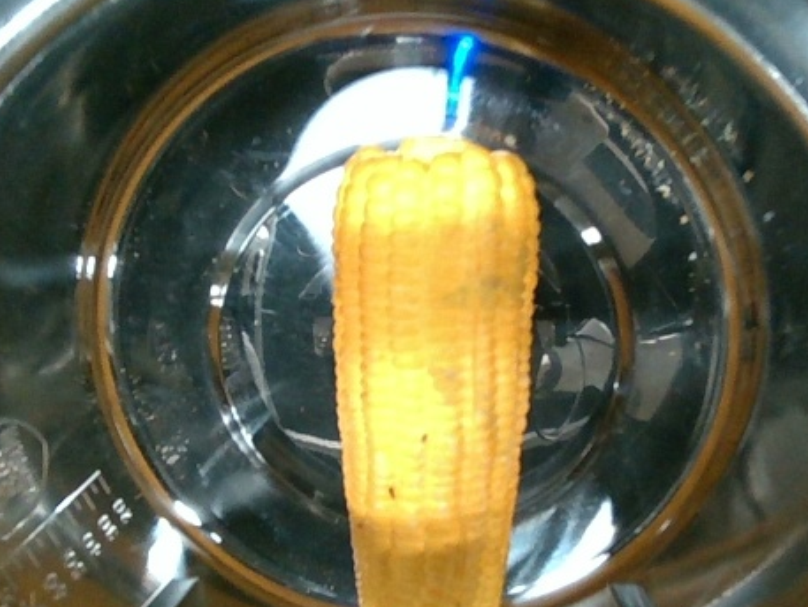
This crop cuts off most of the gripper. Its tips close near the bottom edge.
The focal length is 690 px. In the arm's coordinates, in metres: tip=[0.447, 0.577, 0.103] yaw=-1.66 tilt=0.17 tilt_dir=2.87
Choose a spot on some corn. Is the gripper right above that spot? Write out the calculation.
Corn: pixel (432, 475)
Going straight down, the gripper lands at: (415, 571)
Offset right in the picture ~ 0.005 m
Offset up in the picture ~ 0.029 m
Picture right, in the arm's axes = (cos(yaw), sin(yaw)) = (cos(-1.66), sin(-1.66)) = (-0.089, -0.996)
Picture up, in the arm's axes = (-sin(yaw), cos(yaw)) = (0.996, -0.089)
Move = offset right * picture right + offset up * picture up = 0.005 * (-0.089, -0.996) + 0.029 * (0.996, -0.089) = (0.028, -0.008) m
New position = tip + move = (0.447, 0.577) + (0.028, -0.008) = (0.475, 0.569) m
Distance to move = sqrt(0.028**2 + (-0.008)**2) = 0.029 m
Lined up (within 0.02 m)? 0.029 >= 0.02, so no
